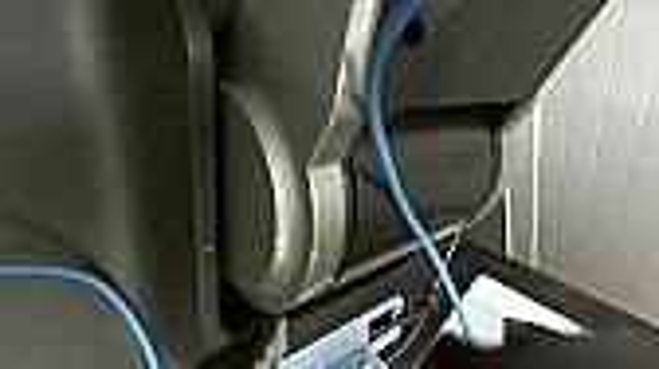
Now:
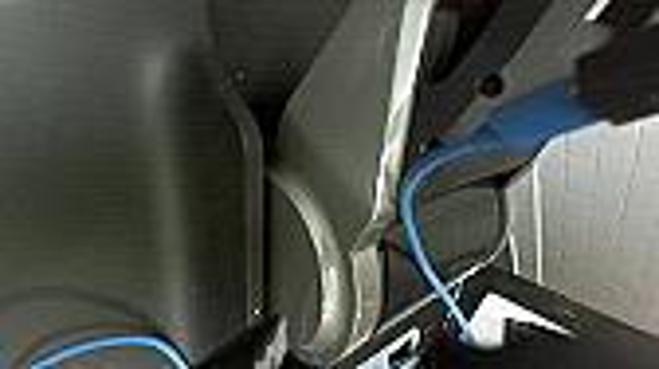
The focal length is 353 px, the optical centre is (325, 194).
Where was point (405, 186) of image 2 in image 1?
[374, 80]
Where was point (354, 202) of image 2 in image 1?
[314, 105]
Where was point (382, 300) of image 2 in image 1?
[347, 232]
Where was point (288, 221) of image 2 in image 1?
[241, 139]
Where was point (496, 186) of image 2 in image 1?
[490, 128]
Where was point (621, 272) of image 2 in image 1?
[617, 263]
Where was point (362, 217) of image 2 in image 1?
[320, 121]
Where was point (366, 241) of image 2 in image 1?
[327, 155]
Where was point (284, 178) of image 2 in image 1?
[238, 87]
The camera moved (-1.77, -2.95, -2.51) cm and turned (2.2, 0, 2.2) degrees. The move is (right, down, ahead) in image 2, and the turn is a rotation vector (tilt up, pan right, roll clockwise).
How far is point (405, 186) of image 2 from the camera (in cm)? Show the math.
Match in image 1: (374, 80)
Lens distortion: small
Without the rotation = (374, 80) rotated by (-2.2, 0, -2.2) degrees = (369, 93)
Disparity in y = 93 - 186 = -93 px
Pixels from centre = 93 - 194 = -101 px
Depth = (focal length · move down - pixels from centre · move ahead) / disparity = (353 · (-2.95) - (-101) · (-2.51)) / (-93) = (-1041.35 - 253.51) / (-93) = -1294.86 / (-93) = 13.9 cm
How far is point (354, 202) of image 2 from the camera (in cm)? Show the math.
Match in image 1: (314, 105)
Lens distortion: small
Without the rotation = (314, 105) rotated by (-2.2, 0, -2.2) degrees = (311, 120)
Disparity in y = 120 - 202 = -82 px
Pixels from centre = 120 - 194 = -74 px
Depth = (focal length · move down - pixels from centre · move ahead) / disparity = (353 · (-2.95) - (-74) · (-2.51)) / (-82) = (-1041.35 - 185.74) / (-82) = -1227.09 / (-82) = 15.0 cm
